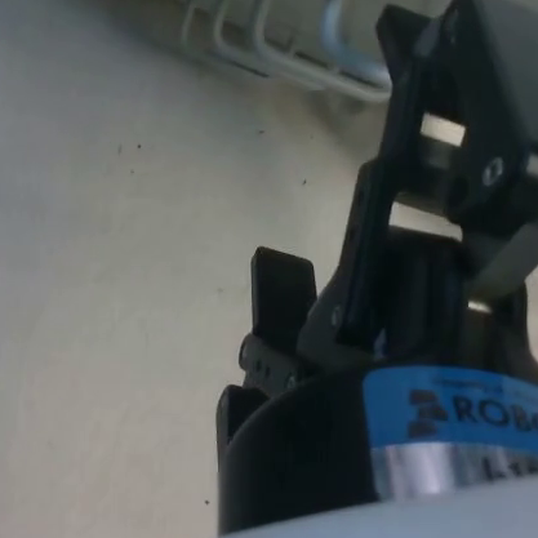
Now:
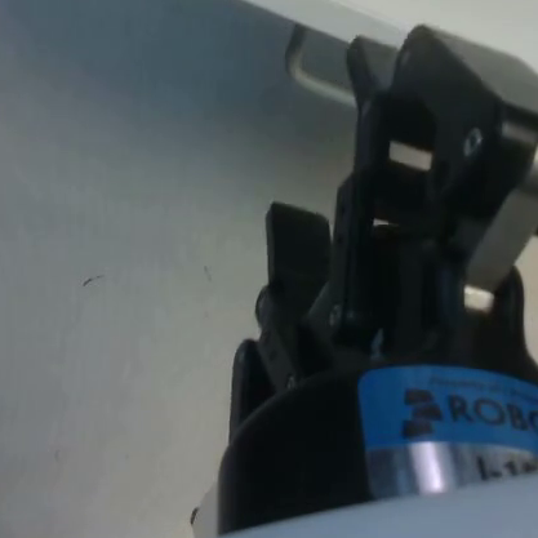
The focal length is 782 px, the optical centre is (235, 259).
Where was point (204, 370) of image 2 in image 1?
[53, 534]
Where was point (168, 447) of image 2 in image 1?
out of view
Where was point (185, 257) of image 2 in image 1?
[27, 433]
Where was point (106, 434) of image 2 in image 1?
out of view
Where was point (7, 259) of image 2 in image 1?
out of view
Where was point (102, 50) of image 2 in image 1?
out of view
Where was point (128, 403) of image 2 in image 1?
out of view
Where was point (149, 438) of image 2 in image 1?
out of view
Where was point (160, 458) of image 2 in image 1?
out of view
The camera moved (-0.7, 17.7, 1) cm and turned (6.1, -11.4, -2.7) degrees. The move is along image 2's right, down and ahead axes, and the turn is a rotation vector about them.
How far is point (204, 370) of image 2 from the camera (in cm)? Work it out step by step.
Same point in image 1: (53, 534)
Lens distortion: small
Without the rotation = (53, 534) rotated by (-6.1, 11.4, 2.7) degrees = (193, 617)
Parallax in y = 617 − 370 = 247 px
Pixels from centre = 617 − 259 = 358 px
Depth = (focal length × move down − pixels from centre × move ahead) / parallax = (782 × 17.7 − 358 × 1) / 247 = (13841.4 − 358) / 247 = 13483.4 / 247 = 54.6 cm
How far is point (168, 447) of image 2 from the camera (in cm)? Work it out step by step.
Same point in image 1: out of view, so can't triangulate
Depth by eye ≈ 55.9 cm
